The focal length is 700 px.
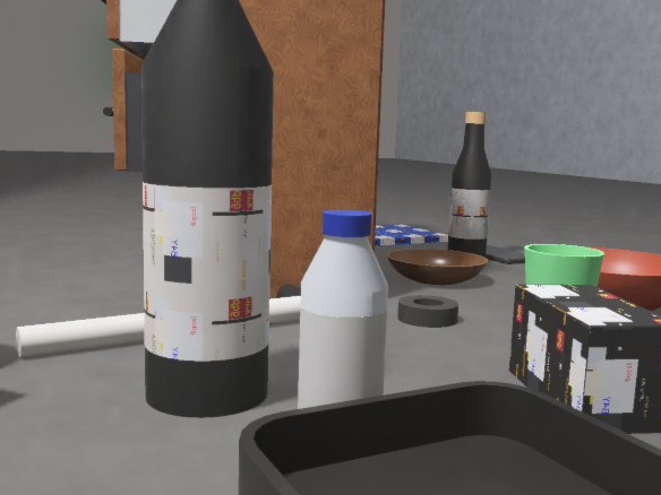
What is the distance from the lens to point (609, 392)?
0.460 m

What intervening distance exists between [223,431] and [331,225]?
0.503ft

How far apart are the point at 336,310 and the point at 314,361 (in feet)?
0.118

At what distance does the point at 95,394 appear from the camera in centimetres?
50.9

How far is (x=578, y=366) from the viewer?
1.523ft

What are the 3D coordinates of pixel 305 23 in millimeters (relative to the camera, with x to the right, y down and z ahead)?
(-27, -239, 749)

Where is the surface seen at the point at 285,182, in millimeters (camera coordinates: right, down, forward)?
(-49, -72, 775)

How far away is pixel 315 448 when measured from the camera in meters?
0.399

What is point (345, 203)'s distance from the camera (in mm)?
785

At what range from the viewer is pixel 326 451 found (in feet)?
1.323

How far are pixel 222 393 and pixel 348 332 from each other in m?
0.115

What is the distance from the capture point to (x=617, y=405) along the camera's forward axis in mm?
462

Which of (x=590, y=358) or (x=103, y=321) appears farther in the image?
(x=103, y=321)

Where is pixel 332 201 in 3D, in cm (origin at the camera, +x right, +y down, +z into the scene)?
(0.2, -5.1, 78.3)

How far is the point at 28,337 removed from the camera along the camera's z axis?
0.576 m

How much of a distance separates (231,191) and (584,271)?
12.93 inches

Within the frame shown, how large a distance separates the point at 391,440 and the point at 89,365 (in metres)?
0.275

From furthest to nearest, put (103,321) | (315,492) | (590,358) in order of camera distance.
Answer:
1. (103,321)
2. (590,358)
3. (315,492)

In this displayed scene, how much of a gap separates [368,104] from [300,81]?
7.8cm

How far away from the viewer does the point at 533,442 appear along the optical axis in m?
0.434

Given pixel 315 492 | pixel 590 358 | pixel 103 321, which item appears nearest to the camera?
pixel 315 492
